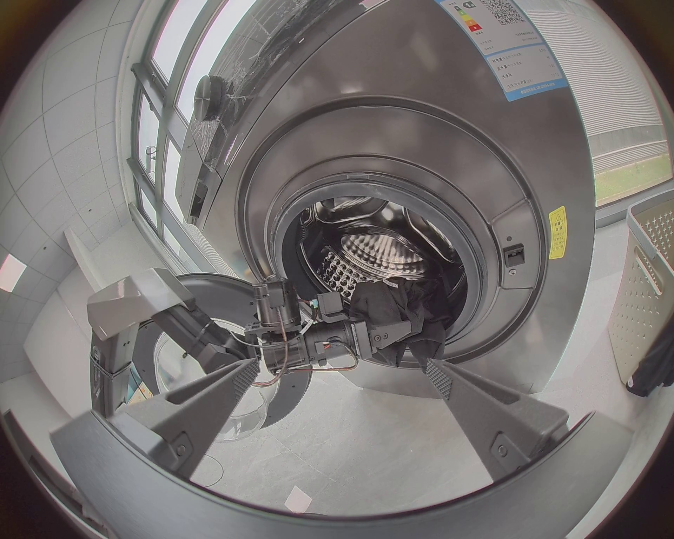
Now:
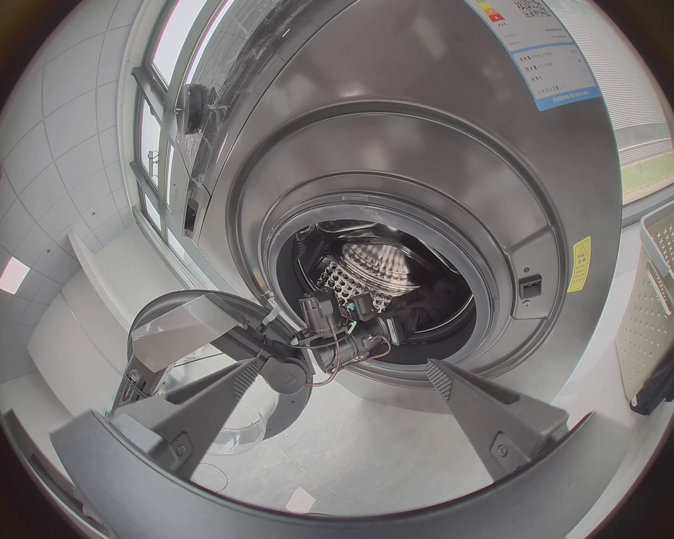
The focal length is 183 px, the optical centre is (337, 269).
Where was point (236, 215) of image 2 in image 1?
[246, 198]
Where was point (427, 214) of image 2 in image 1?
[419, 189]
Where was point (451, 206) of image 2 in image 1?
[439, 182]
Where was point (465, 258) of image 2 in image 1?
[453, 228]
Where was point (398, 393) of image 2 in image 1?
[396, 377]
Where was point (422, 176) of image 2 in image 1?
[414, 157]
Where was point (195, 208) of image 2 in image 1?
[203, 195]
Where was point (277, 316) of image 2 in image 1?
hidden
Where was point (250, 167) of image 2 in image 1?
[264, 151]
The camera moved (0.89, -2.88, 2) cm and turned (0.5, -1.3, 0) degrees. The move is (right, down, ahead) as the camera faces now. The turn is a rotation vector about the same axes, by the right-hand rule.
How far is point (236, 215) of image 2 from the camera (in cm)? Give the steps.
Match in image 1: (246, 198)
Lens distortion: too large to triangulate
Depth by eye ≈ 21.8 cm
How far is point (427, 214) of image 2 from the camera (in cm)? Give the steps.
Match in image 1: (419, 189)
Lens distortion: too large to triangulate
Depth by eye ≈ 12.4 cm
